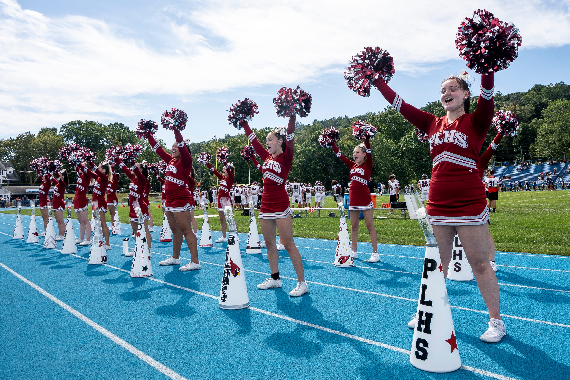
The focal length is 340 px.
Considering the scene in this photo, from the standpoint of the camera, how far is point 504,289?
499cm

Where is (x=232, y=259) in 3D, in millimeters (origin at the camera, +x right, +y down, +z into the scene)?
(-721, 965, 4707)

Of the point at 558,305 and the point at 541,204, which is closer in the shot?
the point at 558,305

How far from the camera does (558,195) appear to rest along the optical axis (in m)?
31.3

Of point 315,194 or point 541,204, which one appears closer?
point 541,204

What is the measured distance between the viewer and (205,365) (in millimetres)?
2988

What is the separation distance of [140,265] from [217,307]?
2.65 meters

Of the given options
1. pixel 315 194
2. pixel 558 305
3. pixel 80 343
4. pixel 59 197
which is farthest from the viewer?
pixel 315 194

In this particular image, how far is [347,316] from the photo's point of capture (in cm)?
408

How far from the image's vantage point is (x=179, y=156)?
6.79 meters

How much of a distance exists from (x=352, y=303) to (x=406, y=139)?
55.4 meters

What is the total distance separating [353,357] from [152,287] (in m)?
3.95

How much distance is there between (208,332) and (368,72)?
3275 mm

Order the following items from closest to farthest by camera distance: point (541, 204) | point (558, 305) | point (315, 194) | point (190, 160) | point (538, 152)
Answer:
point (558, 305)
point (190, 160)
point (541, 204)
point (315, 194)
point (538, 152)

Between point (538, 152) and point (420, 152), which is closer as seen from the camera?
point (420, 152)

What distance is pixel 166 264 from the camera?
294 inches

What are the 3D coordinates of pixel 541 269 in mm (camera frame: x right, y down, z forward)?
(4584, 1421, 6098)

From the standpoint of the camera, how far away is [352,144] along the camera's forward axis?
69.7 metres

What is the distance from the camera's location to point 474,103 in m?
63.1

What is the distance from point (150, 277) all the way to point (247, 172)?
67.1 m

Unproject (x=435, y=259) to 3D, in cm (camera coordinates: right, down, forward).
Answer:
(129, 59, 292)

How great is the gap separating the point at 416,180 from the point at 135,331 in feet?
181

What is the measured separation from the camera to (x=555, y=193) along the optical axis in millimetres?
34844
